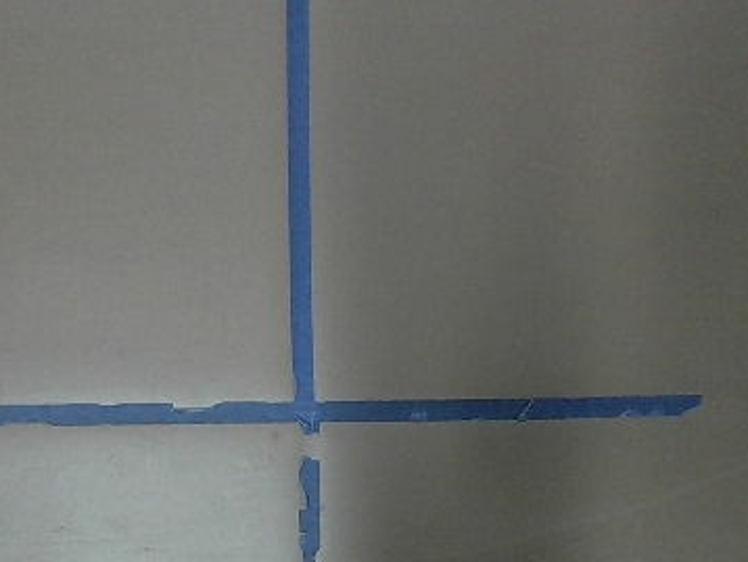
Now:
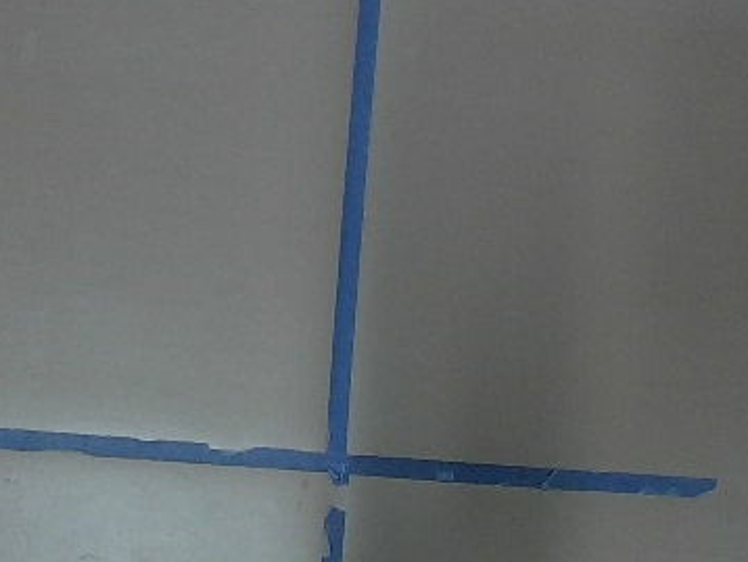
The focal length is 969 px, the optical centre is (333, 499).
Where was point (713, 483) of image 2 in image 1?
[698, 399]
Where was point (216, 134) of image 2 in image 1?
[149, 80]
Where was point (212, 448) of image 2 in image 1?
[176, 407]
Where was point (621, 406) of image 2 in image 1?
[596, 327]
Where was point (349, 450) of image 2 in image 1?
[317, 397]
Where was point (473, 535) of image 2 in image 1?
[453, 474]
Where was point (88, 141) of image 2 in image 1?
[19, 99]
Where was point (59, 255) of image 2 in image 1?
[1, 222]
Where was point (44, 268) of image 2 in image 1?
out of view
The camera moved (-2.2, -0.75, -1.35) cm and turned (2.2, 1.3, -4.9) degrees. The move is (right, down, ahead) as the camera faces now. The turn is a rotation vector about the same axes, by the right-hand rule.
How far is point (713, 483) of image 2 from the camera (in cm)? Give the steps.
Same point in image 1: (698, 399)
Lens distortion: small
Corrected for the turn = (698, 399) rotated by (-2.2, -1.3, 4.9) degrees = (678, 467)
Shift in x = 678 − 713 = -35 px
Pixels from centre = 678 − 333 = 345 px
Depth = (focal length × move right − pixels from centre × move ahead) / shift = (969 × (-2.2) − 345 × (-1.35)) / (-35) = (-2131.8 − (-465.75)) / (-35) = -1666.05 / (-35) = 47.6 cm
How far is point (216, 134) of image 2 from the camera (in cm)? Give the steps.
Same point in image 1: (149, 80)
Lens distortion: small
Corrected for the turn = (149, 80) rotated by (-2.2, -1.3, 4.9) degrees = (164, 107)
Shift in x = 164 − 216 = -52 px
Pixels from centre = 164 − 333 = -169 px
Depth = (focal length × move right − pixels from centre × move ahead) / shift = (969 × (-2.2) − (-169) × (-1.35)) / (-52) = (-2131.8 − 228.15) / (-52) = -2359.95 / (-52) = 45.4 cm
